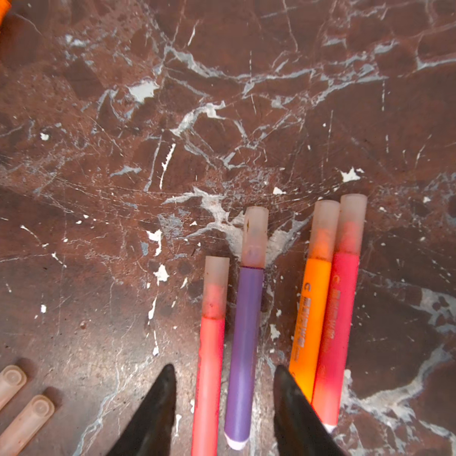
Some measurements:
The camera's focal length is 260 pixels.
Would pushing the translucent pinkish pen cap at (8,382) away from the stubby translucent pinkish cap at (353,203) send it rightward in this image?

No.

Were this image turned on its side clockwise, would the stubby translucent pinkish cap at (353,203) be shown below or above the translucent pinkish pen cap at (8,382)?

Below.

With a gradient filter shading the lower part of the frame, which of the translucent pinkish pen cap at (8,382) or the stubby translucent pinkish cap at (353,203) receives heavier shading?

The translucent pinkish pen cap.

